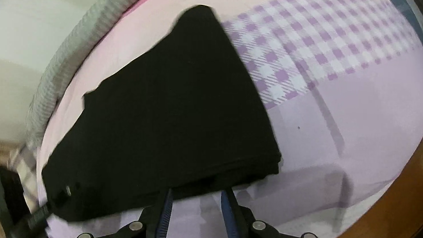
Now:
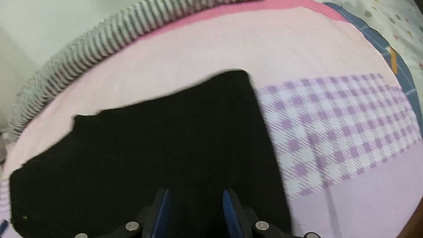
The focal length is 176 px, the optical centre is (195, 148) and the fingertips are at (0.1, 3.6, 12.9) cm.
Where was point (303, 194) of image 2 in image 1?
[288, 98]
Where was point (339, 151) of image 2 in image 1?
[320, 54]
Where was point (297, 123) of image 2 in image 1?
[271, 37]
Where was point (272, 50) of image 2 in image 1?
out of view
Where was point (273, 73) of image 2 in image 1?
[242, 2]
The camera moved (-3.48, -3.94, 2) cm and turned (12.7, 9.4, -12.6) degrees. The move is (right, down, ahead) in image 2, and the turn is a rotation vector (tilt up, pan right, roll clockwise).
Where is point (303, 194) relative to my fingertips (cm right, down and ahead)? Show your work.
Match in image 1: (288, 98)
Lens distortion: too large to triangulate
Depth by eye ≈ 13.7 cm
Right of the camera ≈ 10.0 cm
Down from the camera ≈ 4.3 cm
From the fingertips = (right, down, depth) − fingertips = (10.0, 4.3, 13.7) − (0.1, 3.6, 12.9) = (9.9, 0.7, 0.8) cm
Is that point where the fingertips would close? no
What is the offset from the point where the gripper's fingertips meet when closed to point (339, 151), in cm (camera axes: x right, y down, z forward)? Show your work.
Match in image 1: (320, 54)
Lens distortion: noticeable, but triangulation still works here
With the camera's turn undone = (320, 54) rotated by (-12.7, -9.4, 12.6) degrees = (285, 127)
Disparity in x = 285 − 339 = -54 px
Pixels from centre = 285 − 195 = 90 px
Depth = (focal length × move right − pixels from centre × move ahead) ÷ disparity = (176 × (-3.48) − 90 × 2) ÷ (-54) = (-612.48 − 180) ÷ (-54) = -792.48 ÷ (-54) = 14.7 cm
Right of the camera ≈ 16.0 cm
Down from the camera ≈ 0.4 cm
From the fingertips = (right, down, depth) − fingertips = (16.0, 0.4, 14.7) − (0.1, 3.6, 12.9) = (15.9, -3.2, 1.8) cm
Is that point where the fingertips would close? no
